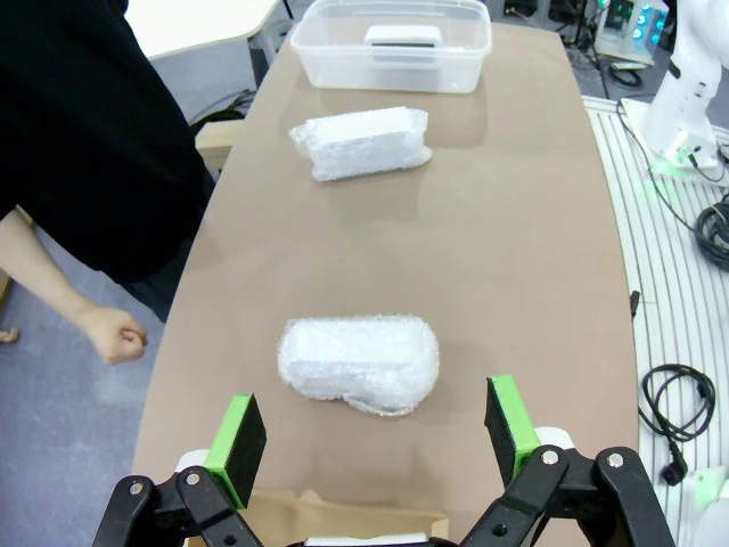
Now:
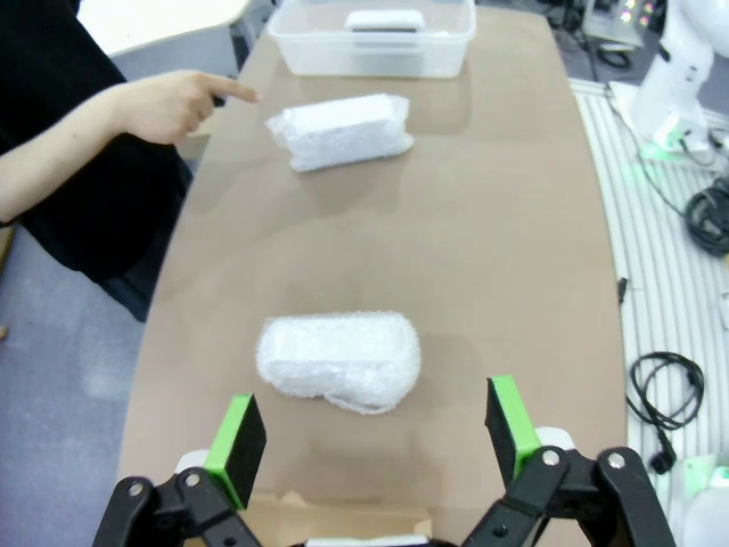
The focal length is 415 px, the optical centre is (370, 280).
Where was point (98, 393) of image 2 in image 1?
[109, 399]
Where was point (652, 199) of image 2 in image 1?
[662, 214]
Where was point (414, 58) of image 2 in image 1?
[431, 73]
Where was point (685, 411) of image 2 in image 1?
[696, 423]
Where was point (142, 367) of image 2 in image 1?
[161, 367]
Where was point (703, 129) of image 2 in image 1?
[712, 145]
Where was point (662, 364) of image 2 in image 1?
[673, 376]
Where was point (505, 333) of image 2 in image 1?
[520, 340]
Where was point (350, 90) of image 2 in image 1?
[370, 104]
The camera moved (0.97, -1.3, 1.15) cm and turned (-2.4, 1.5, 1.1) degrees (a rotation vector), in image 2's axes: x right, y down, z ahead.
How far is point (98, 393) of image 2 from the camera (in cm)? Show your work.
Match in image 1: (109, 399)
Lens distortion: too large to triangulate
Estimated depth ≈ 140.4 cm
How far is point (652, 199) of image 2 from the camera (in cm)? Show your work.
Match in image 1: (662, 214)
Lens distortion: too large to triangulate
Estimated depth ≈ 66.6 cm
